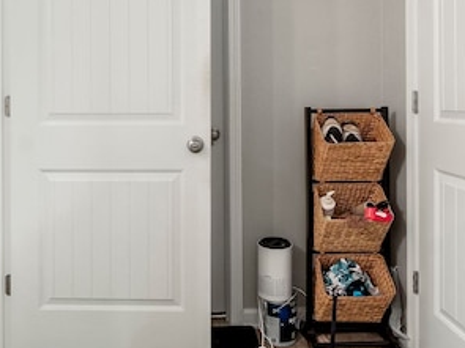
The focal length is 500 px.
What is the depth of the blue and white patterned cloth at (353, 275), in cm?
213.1
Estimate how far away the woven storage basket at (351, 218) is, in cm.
214.3
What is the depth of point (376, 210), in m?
2.10
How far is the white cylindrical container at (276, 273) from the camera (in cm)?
220.3
